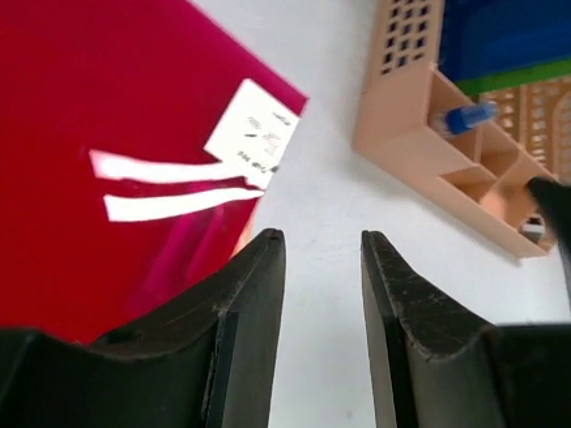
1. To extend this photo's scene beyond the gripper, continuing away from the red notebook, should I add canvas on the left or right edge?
Right
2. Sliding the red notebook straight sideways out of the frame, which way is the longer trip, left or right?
Right
